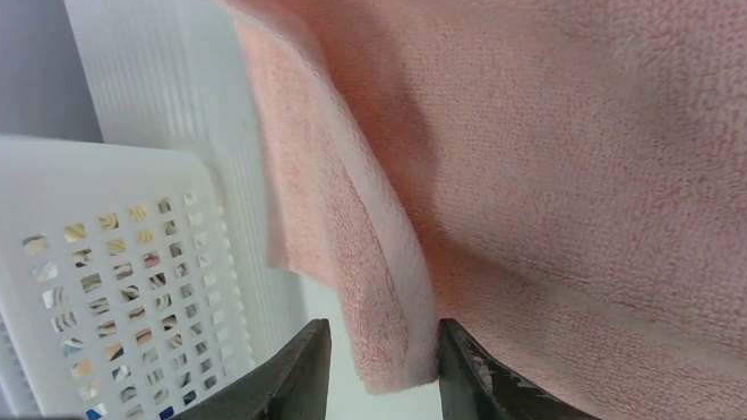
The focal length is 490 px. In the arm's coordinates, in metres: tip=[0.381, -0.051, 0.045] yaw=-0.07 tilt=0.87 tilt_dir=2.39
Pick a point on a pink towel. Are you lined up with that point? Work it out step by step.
Pink towel: pixel (566, 162)
Where the gripper would land if lowered straight down: (389, 326)
Error right in the image ~ 0.038 m
Error up in the image ~ 0.051 m
Image right, in the arm's axes = (cos(yaw), sin(yaw)) = (cos(-0.07), sin(-0.07)) = (0.998, -0.070)
Image up, in the arm's axes = (-sin(yaw), cos(yaw)) = (0.070, 0.998)
Move = error right * image right + error up * image up = 0.038 * (0.998, -0.070) + 0.051 * (0.070, 0.998) = (0.041, 0.048) m
New position = tip + move = (0.381, -0.051) + (0.041, 0.048) = (0.422, -0.003) m
Length of the move = sqrt(0.041**2 + 0.048**2) = 0.063 m
Lined up (within 0.02 m)? 0.063 >= 0.02, so no
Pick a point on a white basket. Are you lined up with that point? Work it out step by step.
White basket: pixel (79, 226)
Where the gripper would land if lowered straight down: (389, 326)
Error right in the image ~ -0.127 m
Error up in the image ~ 0.016 m
Image right, in the arm's axes = (cos(yaw), sin(yaw)) = (cos(-0.07), sin(-0.07)) = (0.998, -0.070)
Image up, in the arm's axes = (-sin(yaw), cos(yaw)) = (0.070, 0.998)
Move = error right * image right + error up * image up = -0.127 * (0.998, -0.070) + 0.016 * (0.070, 0.998) = (-0.126, 0.025) m
New position = tip + move = (0.381, -0.051) + (-0.126, 0.025) = (0.255, -0.026) m
Length of the move = sqrt((-0.126)**2 + 0.025**2) = 0.128 m
Lined up (within 0.02 m)? 0.128 >= 0.02, so no
